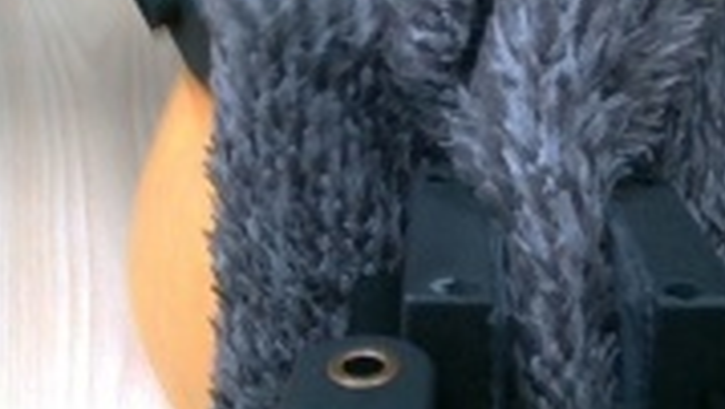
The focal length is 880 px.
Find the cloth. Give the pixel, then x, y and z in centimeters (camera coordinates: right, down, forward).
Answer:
(601,58), at (2.3, -1.4, 8.1)

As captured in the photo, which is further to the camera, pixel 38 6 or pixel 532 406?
pixel 38 6

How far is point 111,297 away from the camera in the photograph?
0.861 ft

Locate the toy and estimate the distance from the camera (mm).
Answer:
(176,224), 149 mm

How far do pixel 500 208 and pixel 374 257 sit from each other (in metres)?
0.015

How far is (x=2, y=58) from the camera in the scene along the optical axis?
353 millimetres

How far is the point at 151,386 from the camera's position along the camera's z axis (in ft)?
0.785

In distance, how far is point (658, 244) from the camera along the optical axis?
7.7cm

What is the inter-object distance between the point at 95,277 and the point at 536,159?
8.32 inches

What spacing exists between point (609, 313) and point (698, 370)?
0.010m

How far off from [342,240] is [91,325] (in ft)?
0.603

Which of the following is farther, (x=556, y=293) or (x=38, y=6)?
(x=38, y=6)

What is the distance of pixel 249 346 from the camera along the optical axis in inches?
3.65

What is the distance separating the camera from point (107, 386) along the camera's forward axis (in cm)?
24.1

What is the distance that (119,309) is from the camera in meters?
0.259

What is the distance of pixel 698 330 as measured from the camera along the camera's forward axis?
0.069 m

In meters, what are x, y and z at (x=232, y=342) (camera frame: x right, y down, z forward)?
(-0.013, 0.014, 0.094)

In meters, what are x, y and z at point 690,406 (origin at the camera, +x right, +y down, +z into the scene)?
(0.027, 0.017, 0.072)
